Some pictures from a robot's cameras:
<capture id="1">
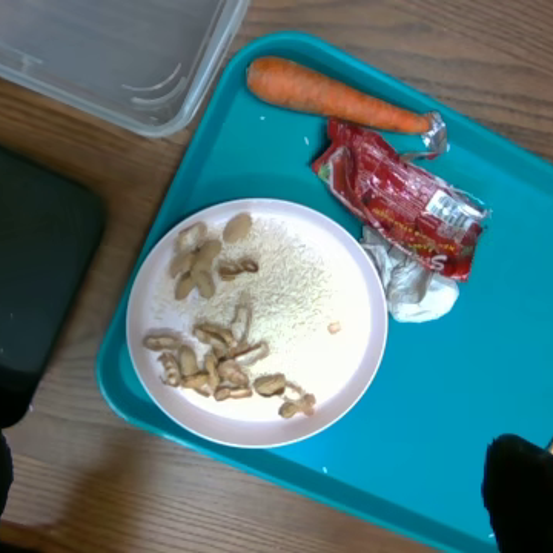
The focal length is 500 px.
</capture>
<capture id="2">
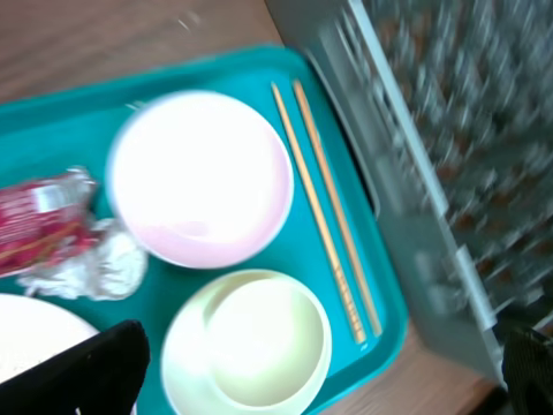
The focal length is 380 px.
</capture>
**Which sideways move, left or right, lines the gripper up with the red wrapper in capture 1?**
Right

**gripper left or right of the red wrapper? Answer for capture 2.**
Right

